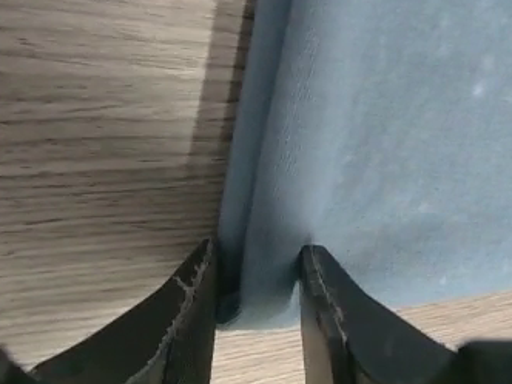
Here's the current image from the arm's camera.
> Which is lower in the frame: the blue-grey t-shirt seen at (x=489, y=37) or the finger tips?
the finger tips
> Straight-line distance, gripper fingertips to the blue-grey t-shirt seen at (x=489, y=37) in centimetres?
8.6
